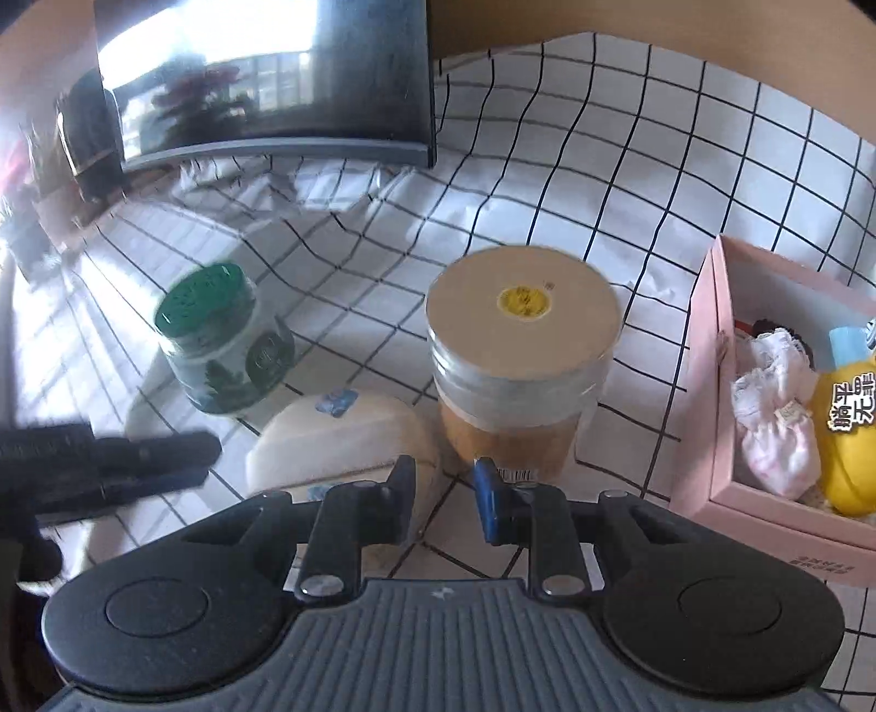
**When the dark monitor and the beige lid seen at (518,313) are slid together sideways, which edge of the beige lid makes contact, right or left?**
Left.

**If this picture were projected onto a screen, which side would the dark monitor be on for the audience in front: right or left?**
Left.

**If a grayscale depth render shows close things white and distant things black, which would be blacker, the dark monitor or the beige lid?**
The dark monitor.

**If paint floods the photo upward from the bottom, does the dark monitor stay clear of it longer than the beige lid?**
Yes.

